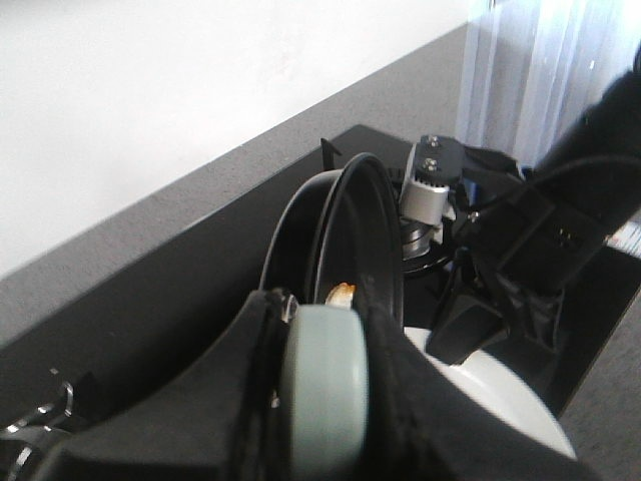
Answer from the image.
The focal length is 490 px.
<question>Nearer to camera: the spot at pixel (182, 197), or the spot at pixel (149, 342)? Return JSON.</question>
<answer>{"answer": "spot at pixel (149, 342)"}</answer>
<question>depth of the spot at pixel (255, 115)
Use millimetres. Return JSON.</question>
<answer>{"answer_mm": 712}</answer>
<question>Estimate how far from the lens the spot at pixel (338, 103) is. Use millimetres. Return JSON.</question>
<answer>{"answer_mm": 830}</answer>
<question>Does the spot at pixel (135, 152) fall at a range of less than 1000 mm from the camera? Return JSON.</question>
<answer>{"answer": true}</answer>
